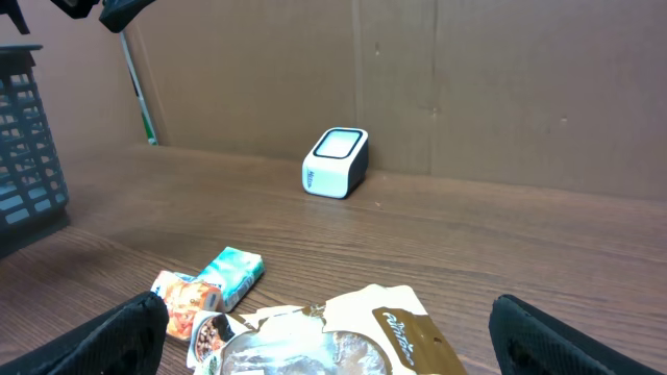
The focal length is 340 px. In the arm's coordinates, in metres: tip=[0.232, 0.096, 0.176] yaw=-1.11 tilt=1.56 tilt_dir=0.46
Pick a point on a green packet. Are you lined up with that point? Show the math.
Green packet: at (235, 270)
Spot straight below the gripper: below the image
Error right in the image ≈ -0.121 m
Error up in the image ≈ 0.229 m
Image right, in the arm's axes = (cos(yaw), sin(yaw)) = (cos(-1.11), sin(-1.11)) = (0.445, -0.896)
Image up, in the arm's axes = (-sin(yaw), cos(yaw)) = (0.896, 0.445)
Move = error right × image right + error up × image up = -0.121 × (0.445, -0.896) + 0.229 × (0.896, 0.445) = (0.151, 0.210) m
New position = tip + move = (0.232, 0.096) + (0.151, 0.210) = (0.383, 0.306) m
Length of the move = √(0.151² + 0.210²) = 0.259 m
Lined up (within 0.02 m)? 0.259 ≥ 0.02, so no
